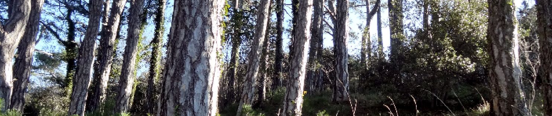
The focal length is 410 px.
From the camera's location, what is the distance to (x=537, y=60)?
792cm

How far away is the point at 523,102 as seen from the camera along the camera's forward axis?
274 inches

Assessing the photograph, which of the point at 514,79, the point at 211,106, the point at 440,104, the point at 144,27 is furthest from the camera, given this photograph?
the point at 144,27

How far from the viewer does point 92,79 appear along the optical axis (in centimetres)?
1563

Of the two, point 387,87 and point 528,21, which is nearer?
point 387,87

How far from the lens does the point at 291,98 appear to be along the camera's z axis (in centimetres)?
765

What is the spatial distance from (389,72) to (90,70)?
319 inches

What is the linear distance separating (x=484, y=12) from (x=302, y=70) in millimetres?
5450

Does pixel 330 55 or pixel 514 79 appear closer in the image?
pixel 514 79

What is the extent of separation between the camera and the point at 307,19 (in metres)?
7.75

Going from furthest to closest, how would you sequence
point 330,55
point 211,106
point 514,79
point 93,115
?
1. point 330,55
2. point 93,115
3. point 514,79
4. point 211,106

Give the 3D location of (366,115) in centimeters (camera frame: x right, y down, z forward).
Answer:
(247, 156, 1134)

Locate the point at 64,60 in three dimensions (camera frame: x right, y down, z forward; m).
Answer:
(-9.45, 0.12, 17.92)

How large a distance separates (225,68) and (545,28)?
12.6 metres

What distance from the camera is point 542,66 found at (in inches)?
194

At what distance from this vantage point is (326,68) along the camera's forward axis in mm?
18021

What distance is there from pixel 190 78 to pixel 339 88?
10979mm

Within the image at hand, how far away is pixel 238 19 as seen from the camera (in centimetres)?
1532

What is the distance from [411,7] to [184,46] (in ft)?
30.5

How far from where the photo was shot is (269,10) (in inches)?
608

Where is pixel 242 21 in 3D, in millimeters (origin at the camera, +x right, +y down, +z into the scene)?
(-1299, -1407, 15669)

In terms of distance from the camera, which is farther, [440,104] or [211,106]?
[440,104]

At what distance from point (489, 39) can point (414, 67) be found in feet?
10.6
